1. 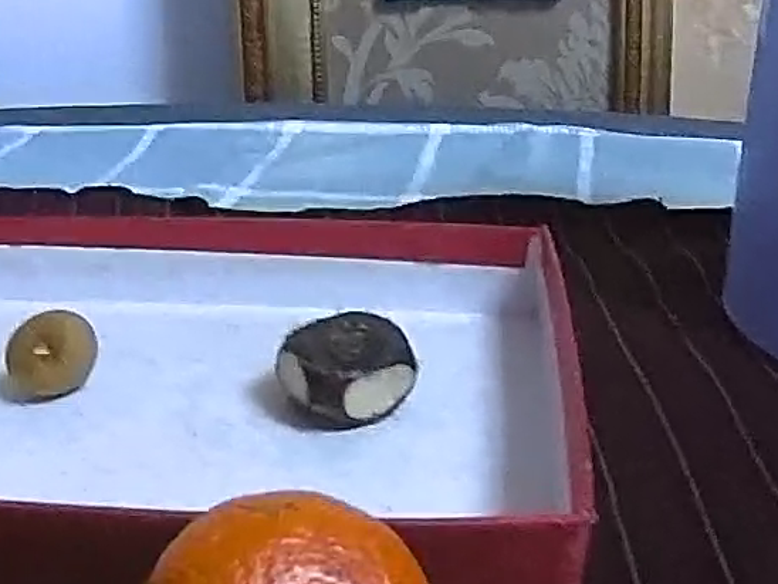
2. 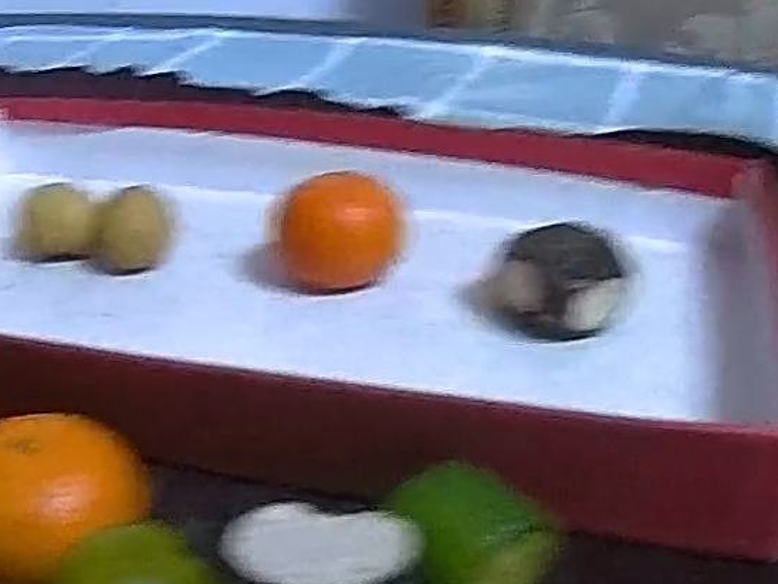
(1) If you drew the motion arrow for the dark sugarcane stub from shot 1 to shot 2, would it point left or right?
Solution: right
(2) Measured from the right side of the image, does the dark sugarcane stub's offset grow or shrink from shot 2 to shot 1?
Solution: grow
